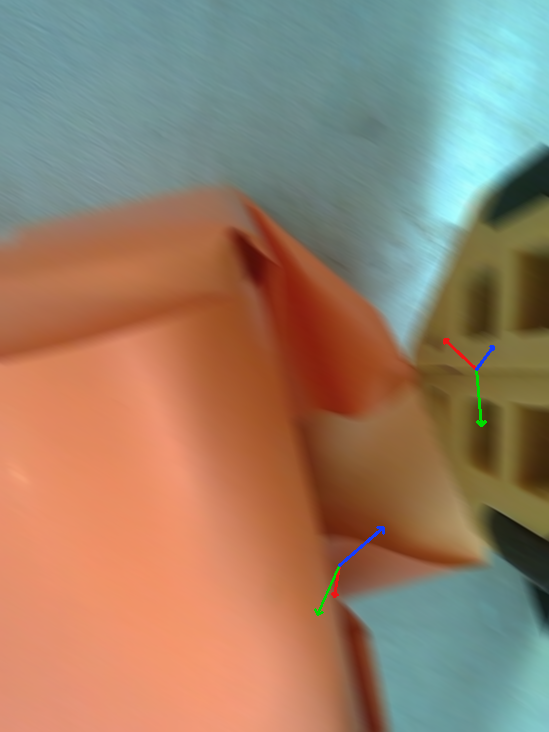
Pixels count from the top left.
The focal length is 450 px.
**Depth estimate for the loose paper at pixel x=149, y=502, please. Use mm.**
64mm

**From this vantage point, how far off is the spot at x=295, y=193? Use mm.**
114mm

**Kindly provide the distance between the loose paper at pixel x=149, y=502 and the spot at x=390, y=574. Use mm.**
94mm

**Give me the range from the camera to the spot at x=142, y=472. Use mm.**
63mm

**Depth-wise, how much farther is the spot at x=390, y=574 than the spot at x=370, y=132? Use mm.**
21mm

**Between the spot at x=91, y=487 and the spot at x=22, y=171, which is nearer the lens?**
the spot at x=91, y=487

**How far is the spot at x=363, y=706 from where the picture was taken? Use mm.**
98mm

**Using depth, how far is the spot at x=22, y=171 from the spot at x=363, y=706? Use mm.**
145mm

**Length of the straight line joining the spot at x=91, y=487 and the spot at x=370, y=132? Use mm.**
102mm

